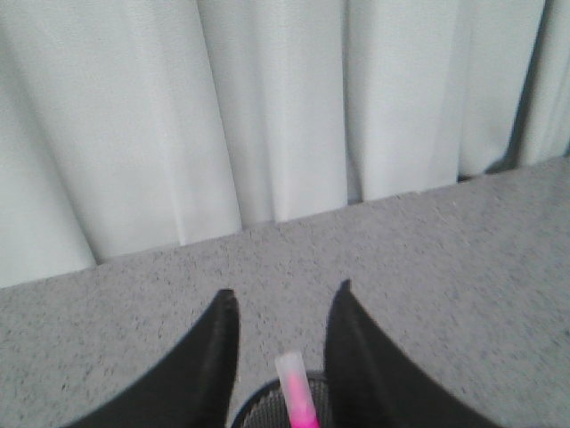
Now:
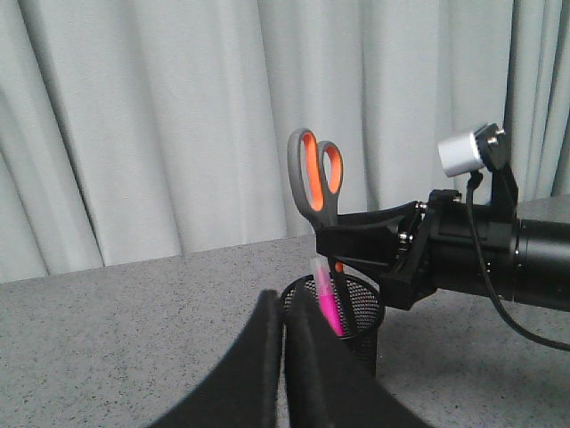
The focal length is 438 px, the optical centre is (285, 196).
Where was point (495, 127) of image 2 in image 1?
moved
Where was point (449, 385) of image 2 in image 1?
out of view
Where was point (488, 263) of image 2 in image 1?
moved
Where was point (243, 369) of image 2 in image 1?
on the gripper
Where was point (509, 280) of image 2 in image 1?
moved
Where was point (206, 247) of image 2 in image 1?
[130, 248]
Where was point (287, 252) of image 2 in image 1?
[241, 259]
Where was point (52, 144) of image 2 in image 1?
out of view
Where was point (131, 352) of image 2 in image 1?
out of view
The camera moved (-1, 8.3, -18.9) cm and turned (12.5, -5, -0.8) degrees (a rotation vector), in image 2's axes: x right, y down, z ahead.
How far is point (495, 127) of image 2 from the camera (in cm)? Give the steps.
In image 1: it moved, so can't triangulate
Depth ≈ 26.7 cm
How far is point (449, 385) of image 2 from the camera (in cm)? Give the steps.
In image 1: out of view, so can't triangulate
Depth ≈ 40.5 cm
